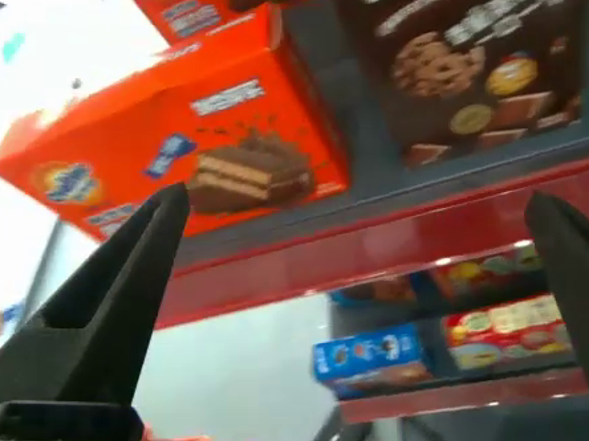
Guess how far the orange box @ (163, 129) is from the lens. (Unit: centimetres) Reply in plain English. Maybe 20.4 centimeters.
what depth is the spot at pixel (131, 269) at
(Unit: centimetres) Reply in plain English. Roughly 9.4 centimeters from the viewpoint.
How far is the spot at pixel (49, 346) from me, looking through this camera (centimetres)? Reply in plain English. I'd say 7.7 centimeters.
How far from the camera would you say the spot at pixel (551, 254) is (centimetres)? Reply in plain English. Looks like 10.8 centimeters.
